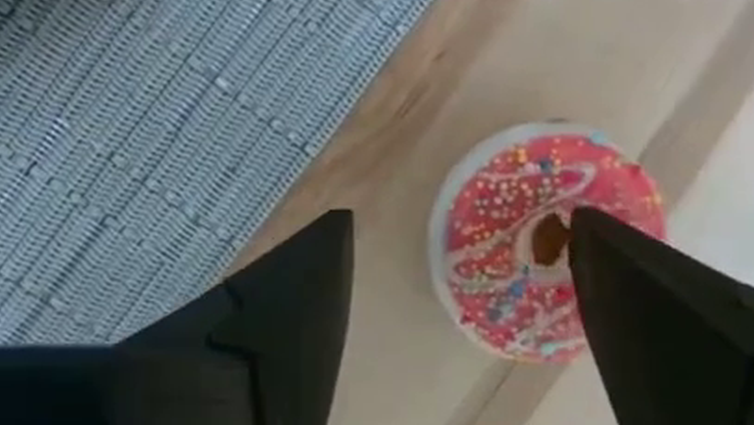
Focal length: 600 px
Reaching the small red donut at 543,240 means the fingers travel 0.6 inches right, 0.1 inches down and 0.2 inches forward.
